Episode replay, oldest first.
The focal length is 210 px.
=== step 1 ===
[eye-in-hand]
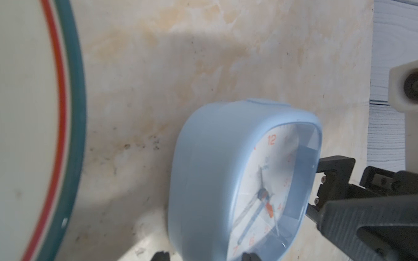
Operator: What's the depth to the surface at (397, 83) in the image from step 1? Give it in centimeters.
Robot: approx. 14.6 cm
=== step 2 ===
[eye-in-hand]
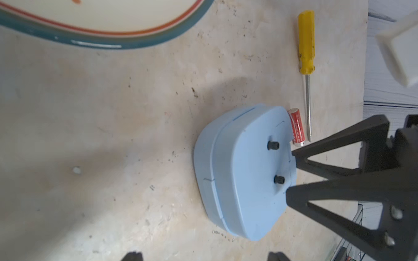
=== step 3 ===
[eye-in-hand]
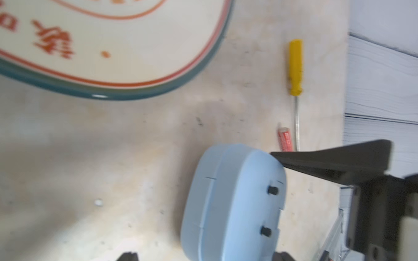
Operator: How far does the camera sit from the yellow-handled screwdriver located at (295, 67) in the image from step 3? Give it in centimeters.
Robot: approx. 28.1 cm
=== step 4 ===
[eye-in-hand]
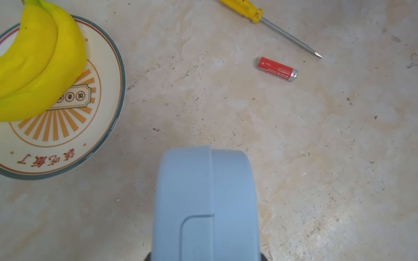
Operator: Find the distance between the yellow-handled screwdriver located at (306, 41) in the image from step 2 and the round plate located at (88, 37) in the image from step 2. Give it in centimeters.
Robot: approx. 24.9 cm
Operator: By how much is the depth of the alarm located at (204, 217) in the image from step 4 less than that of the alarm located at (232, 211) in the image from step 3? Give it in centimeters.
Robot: 5.7 cm
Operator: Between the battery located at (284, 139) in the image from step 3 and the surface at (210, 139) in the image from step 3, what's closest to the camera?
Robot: the surface at (210, 139) in the image from step 3
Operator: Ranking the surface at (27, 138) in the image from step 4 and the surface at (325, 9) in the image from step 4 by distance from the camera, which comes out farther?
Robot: the surface at (325, 9) in the image from step 4
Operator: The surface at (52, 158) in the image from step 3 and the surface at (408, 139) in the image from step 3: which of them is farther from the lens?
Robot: the surface at (408, 139) in the image from step 3
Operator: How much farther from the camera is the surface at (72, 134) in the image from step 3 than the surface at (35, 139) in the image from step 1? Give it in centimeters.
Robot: 3.3 cm
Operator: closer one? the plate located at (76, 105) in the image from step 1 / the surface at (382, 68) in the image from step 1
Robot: the plate located at (76, 105) in the image from step 1
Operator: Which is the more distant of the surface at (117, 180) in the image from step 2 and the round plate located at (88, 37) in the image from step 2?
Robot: the surface at (117, 180) in the image from step 2
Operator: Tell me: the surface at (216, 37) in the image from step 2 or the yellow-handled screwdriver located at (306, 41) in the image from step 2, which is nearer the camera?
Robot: the surface at (216, 37) in the image from step 2
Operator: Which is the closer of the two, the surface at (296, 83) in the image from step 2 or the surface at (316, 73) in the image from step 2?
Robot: the surface at (296, 83) in the image from step 2
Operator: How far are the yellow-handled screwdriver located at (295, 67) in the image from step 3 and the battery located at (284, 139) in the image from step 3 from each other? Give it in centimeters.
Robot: approx. 8.9 cm
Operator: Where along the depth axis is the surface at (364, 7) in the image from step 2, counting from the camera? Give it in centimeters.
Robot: approx. 52.1 cm
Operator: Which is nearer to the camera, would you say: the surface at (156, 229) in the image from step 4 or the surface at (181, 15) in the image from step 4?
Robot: the surface at (156, 229) in the image from step 4
